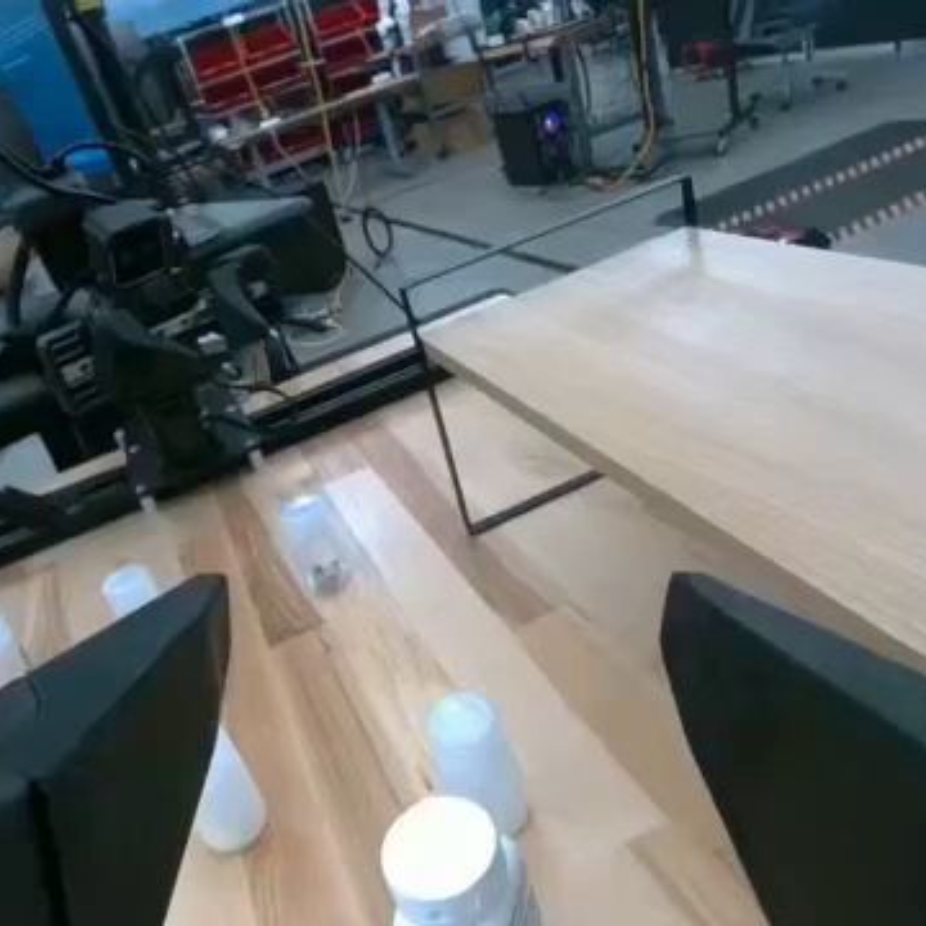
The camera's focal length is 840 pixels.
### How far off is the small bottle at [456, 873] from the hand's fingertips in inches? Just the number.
7.4

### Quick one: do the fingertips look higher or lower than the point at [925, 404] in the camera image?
lower

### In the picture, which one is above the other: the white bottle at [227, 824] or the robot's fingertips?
the robot's fingertips

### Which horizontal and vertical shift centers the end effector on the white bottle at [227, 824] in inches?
left by 3.0, down by 9.4

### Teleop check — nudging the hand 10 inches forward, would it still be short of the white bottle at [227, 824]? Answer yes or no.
no

